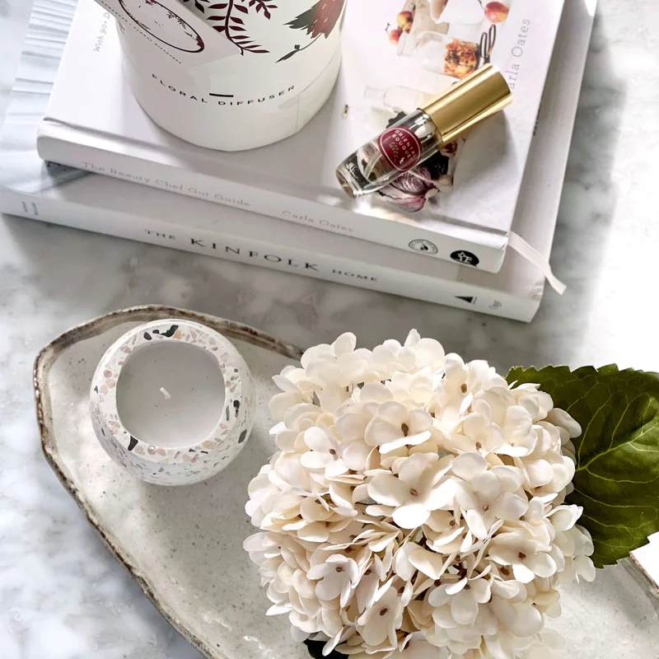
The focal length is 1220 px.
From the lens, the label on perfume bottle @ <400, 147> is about 599 mm away.
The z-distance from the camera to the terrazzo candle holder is 609 mm.
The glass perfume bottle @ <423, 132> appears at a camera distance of 602 mm.
